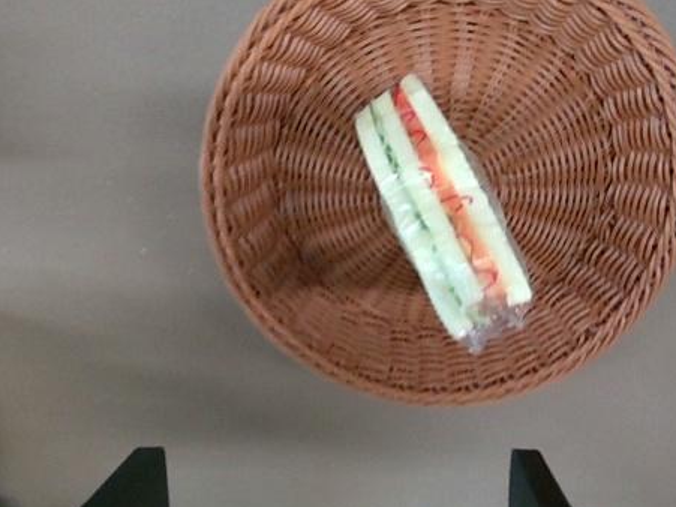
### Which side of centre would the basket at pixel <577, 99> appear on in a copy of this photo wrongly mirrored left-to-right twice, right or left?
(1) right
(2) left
(1)

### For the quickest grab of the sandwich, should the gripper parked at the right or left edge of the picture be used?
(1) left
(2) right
(2)

